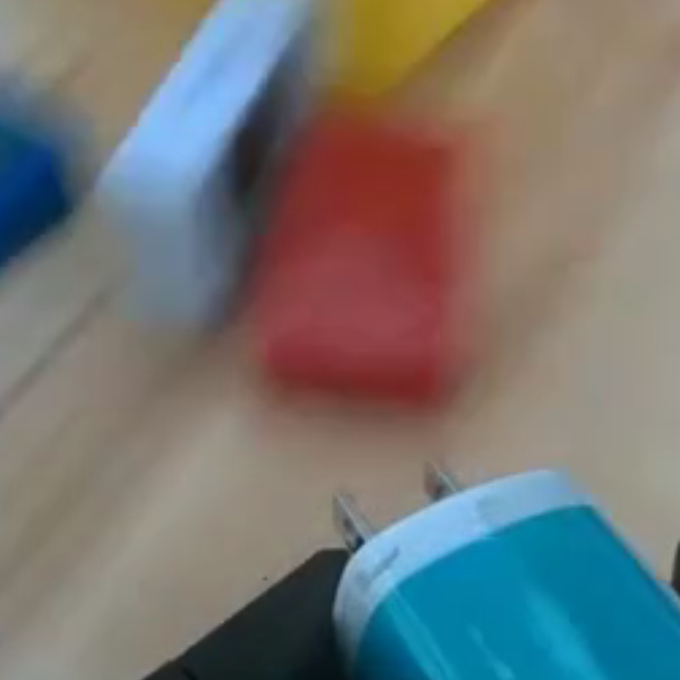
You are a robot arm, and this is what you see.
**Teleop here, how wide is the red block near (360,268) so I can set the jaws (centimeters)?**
3.5

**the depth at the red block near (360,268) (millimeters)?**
153

